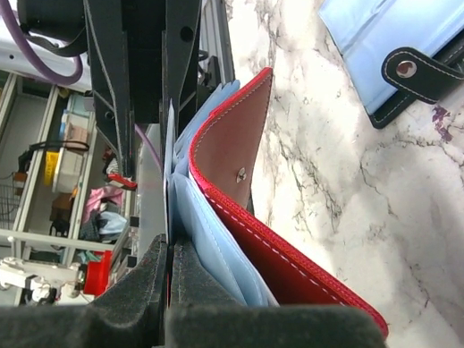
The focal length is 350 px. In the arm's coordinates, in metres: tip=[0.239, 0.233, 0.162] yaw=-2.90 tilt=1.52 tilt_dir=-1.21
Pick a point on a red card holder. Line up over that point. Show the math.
Red card holder: pixel (223, 151)
Going straight down, the gripper lands at: (422, 284)
Offset right in the picture ≈ 0.028 m, ignoring height (the point only appears left of the landing spot because of the viewpoint)
Offset up in the picture ≈ 0.032 m
Picture right, in the arm's axes = (cos(yaw), sin(yaw)) = (cos(-2.90), sin(-2.90)) = (-0.971, -0.239)
Picture up, in the arm's axes = (-sin(yaw), cos(yaw)) = (0.239, -0.971)
Move = offset right × picture right + offset up × picture up = 0.028 × (-0.971, -0.239) + 0.032 × (0.239, -0.971) = (-0.020, -0.038) m
New position = tip + move = (0.239, 0.233) + (-0.020, -0.038) = (0.219, 0.195) m
Distance to move = √((-0.020)² + (-0.038)²) = 0.043 m
Lined up before the move (within 0.02 m)? 0.043 ≥ 0.02, so no
